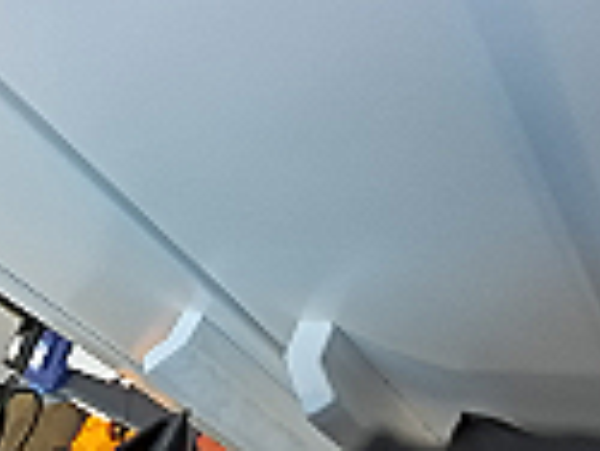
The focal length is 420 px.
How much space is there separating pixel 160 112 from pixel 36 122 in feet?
0.162

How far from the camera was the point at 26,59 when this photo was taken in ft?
0.300

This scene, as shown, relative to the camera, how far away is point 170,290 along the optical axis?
0.566 ft

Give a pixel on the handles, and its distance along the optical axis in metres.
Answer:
(324,371), 0.122 metres

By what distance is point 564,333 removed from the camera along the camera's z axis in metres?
0.095

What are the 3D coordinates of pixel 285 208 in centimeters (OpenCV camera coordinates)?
(-0.4, -0.4, 9.8)

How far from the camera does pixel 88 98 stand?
0.094m

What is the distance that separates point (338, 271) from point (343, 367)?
0.038 metres

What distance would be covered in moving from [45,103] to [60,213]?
7.1 cm

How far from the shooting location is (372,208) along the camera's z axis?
87mm

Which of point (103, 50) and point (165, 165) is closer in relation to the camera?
point (103, 50)

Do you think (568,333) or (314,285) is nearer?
(568,333)

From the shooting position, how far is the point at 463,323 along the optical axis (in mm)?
105

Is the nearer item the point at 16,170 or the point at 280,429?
the point at 16,170

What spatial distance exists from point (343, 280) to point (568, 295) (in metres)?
0.047

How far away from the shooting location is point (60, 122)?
0.105 m

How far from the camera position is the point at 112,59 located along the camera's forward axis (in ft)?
0.268

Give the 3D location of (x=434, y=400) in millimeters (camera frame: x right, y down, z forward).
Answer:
(44, 59, 145)
